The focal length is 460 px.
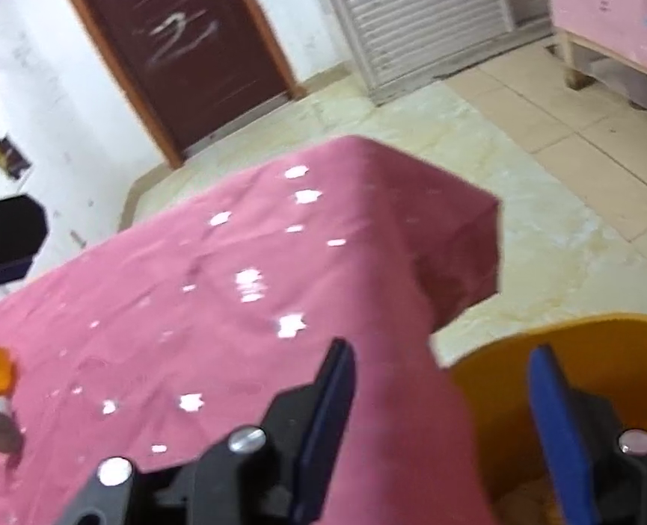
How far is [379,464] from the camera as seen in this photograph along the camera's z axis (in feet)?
0.508

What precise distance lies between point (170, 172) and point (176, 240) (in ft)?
8.410

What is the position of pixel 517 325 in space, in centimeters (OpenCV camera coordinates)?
(44.4, 15.0, 99.5)

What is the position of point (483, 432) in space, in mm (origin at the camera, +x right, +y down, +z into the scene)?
(118, 134, 324)

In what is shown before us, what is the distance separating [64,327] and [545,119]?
1595 millimetres

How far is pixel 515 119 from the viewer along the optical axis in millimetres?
1519

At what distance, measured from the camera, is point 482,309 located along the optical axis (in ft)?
3.519

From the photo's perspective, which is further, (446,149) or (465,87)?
(465,87)

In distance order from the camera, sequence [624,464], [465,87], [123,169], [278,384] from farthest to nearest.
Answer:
[123,169]
[465,87]
[278,384]
[624,464]

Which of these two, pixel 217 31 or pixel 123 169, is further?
pixel 123 169

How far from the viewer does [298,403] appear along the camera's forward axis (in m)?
0.094

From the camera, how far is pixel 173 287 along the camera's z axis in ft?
0.953

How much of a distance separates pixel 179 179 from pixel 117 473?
2.637 metres

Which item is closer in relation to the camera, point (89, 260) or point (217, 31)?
point (89, 260)

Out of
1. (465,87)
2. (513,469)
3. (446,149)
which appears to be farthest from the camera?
(465,87)

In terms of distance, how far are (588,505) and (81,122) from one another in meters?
2.843

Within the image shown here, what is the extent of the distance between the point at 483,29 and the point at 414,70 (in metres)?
0.387

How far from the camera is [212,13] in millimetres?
2209

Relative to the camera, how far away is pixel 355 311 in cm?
20.7

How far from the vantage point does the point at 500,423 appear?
32.3 centimetres

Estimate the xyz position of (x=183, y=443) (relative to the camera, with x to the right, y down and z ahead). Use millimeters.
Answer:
(-70, 83, 199)

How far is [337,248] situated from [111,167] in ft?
8.848

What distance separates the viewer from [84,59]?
2171 millimetres
